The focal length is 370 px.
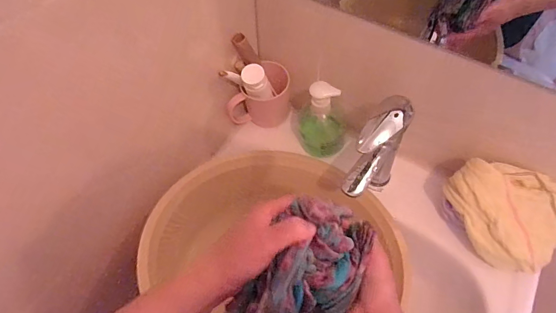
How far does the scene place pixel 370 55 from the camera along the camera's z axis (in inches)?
23.58

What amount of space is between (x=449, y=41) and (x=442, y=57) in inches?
5.05

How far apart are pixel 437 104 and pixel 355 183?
23.1 cm

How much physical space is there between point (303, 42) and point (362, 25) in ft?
0.341

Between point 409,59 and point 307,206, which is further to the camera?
point 409,59

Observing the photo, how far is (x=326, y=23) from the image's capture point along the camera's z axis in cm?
60.2

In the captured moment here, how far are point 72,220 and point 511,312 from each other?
24.37 inches

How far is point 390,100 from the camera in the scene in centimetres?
49.6

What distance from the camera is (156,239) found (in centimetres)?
51.6

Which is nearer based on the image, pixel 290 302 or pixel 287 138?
pixel 290 302

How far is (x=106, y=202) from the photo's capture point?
517mm

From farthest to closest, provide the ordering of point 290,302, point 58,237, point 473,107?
point 473,107, point 58,237, point 290,302

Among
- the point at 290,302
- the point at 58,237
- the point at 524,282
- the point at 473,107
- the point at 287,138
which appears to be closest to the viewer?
the point at 290,302

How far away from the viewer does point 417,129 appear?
633 mm

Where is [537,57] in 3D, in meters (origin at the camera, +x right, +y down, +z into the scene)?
(0.586, -0.223, 0.773)

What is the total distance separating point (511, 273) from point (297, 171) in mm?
376

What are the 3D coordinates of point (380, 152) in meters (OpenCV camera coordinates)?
(0.156, -0.006, 0.543)

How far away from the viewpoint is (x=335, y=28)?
601mm

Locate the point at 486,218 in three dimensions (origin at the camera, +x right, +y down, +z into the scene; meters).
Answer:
(0.301, 0.090, 0.511)

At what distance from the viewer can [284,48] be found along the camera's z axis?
0.644 m

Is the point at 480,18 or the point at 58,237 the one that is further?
the point at 480,18

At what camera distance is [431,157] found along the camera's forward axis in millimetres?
637

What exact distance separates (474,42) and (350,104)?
300 mm
